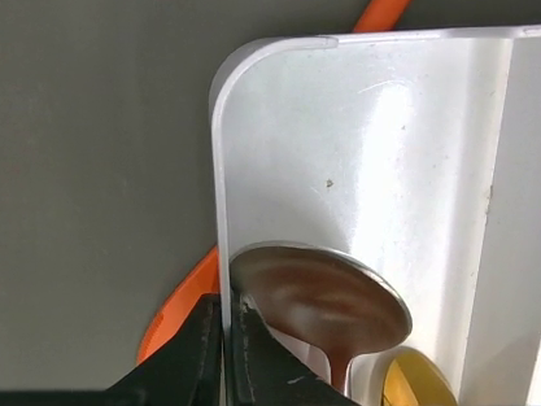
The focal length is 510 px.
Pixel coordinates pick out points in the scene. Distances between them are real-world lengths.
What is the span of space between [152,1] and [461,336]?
0.14m

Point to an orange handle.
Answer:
(178,311)

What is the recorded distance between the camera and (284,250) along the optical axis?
5.51 inches

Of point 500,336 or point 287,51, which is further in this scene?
point 500,336

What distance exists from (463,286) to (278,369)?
0.304 ft

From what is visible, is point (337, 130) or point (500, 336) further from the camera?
point (500, 336)

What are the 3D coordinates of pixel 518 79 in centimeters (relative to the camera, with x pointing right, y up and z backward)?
(6.5, 3.2, -14.3)

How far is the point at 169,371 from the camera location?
8.5 cm

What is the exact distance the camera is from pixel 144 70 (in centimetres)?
13.4

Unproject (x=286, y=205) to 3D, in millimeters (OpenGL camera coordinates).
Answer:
(4, -1, -145)

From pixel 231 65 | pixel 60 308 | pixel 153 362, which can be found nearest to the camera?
pixel 153 362

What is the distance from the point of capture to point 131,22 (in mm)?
130

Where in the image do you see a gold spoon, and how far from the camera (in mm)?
[411,383], 153 mm

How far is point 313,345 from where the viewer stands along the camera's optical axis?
14.1 centimetres

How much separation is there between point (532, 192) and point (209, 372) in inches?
4.29

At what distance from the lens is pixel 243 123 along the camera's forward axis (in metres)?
0.14

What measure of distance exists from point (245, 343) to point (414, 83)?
3.23 inches

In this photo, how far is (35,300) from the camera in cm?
14.8

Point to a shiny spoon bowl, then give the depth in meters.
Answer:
[321,305], 0.138 meters

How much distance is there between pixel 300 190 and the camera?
144 millimetres
